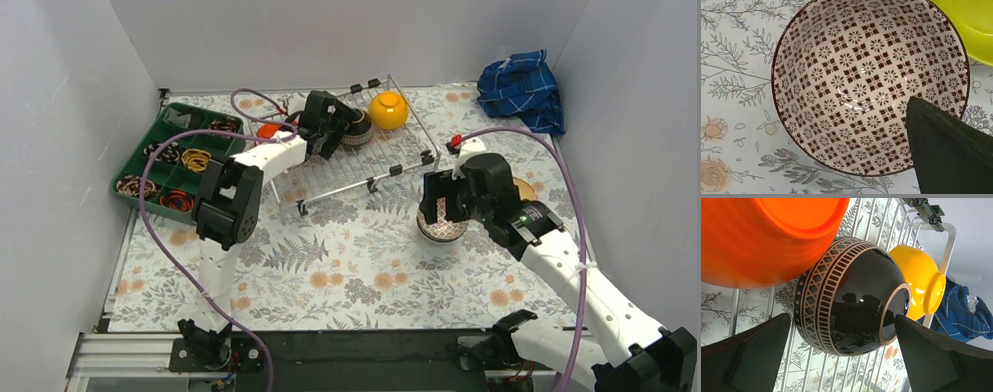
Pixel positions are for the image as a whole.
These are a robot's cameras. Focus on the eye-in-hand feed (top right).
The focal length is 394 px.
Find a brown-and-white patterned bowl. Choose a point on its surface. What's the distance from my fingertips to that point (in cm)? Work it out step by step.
Where the fingertips would meet: pixel (798, 108), depth ≈ 14.9 cm
Brown-and-white patterned bowl: pixel (871, 77), depth ≈ 28.2 cm
Forward = object depth - fingertip depth = 28.2 - 14.9 = 13.3 cm
Right of the fingertips ≈ 5.1 cm
Down from the fingertips ≈ -0.5 cm
Total distance = √(forward² + right² + down²) = √(13.3² + 5.1² + (-0.5)²) = 14.3 cm
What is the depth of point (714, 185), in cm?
32.4
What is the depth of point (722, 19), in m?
0.326
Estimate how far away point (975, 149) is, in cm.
9.3
